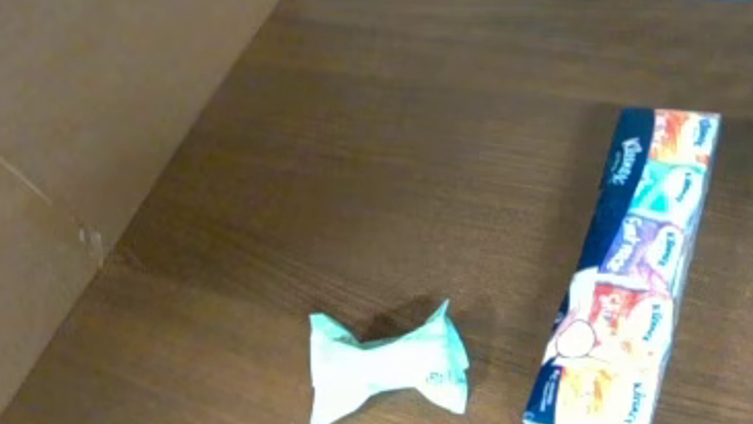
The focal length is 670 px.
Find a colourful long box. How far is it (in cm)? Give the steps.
Location: (589, 412)
Opposite edges: (579, 268), (680, 296)
Apparent span = sqrt((680 - 579)^2 + (296 - 268)^2) = 105 px
True span: about 6.7 cm
Depth = focal length * true span / apparent span = 670 * 6.7 / 105 = 42.8 cm
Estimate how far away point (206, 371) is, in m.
0.56
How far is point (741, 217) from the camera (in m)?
0.51
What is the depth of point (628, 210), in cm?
46.4
